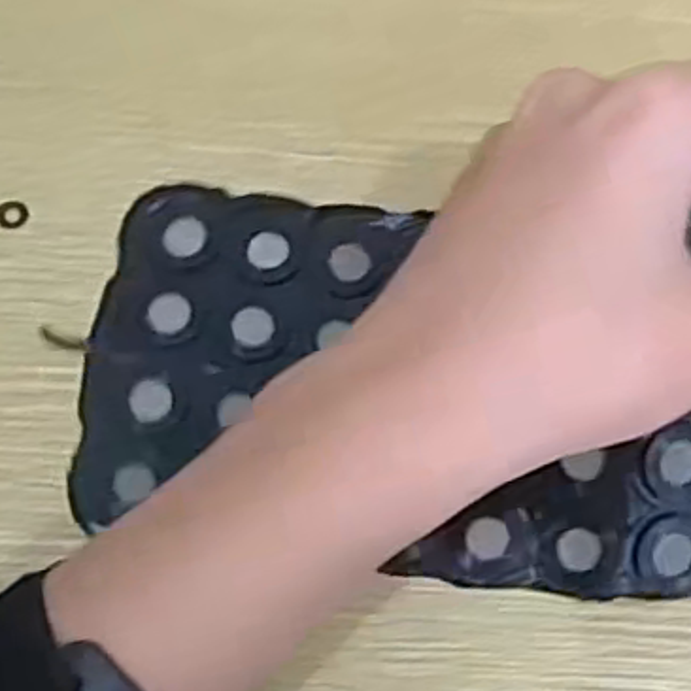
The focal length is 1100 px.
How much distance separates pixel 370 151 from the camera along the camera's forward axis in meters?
0.32

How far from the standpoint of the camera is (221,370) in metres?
0.29

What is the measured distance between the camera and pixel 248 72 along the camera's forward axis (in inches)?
12.83

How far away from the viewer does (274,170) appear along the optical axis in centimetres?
31.2

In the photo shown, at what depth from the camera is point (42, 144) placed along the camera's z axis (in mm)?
311

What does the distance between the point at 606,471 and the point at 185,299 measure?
11.6cm

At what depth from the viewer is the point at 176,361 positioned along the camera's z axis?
0.29m

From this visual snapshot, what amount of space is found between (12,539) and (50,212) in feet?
0.30

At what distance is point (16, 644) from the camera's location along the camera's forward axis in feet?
0.67

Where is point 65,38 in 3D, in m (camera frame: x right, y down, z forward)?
(-0.082, -0.088, 0.325)

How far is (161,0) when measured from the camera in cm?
33.3

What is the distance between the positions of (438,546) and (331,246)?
86 mm

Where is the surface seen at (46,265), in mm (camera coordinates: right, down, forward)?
(-81, -21, 296)

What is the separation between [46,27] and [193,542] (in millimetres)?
186

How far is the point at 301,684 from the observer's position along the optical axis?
0.857 ft

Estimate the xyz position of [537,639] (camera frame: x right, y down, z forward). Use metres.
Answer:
(0.047, 0.072, 0.268)
